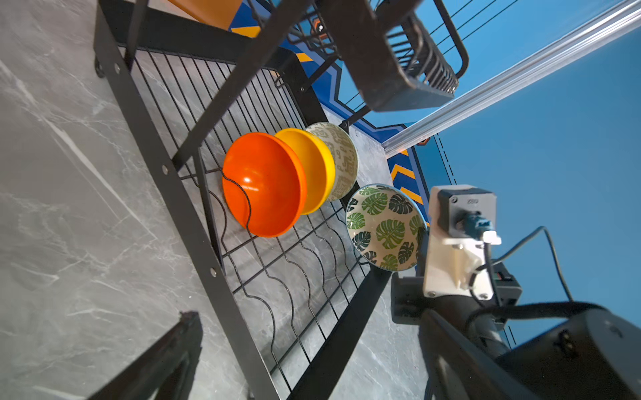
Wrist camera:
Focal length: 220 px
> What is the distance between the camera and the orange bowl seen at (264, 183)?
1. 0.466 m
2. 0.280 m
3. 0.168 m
2
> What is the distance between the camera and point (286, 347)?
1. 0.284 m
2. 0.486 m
1
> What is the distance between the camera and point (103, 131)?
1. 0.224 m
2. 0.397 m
1
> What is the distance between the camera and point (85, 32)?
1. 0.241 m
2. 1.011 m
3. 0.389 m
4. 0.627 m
1
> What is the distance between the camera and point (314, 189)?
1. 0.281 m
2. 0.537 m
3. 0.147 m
1
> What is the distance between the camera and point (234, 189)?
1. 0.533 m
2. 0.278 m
2
